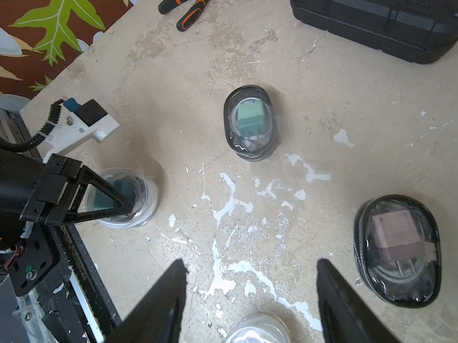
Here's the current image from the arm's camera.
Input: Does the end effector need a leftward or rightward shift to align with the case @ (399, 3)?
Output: right
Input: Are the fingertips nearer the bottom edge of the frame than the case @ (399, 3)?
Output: yes
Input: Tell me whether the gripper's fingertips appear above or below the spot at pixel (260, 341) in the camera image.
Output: above
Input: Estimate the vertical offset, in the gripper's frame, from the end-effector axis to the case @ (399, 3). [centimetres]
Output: up 11.9
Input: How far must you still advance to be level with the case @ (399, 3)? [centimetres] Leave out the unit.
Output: 27.5
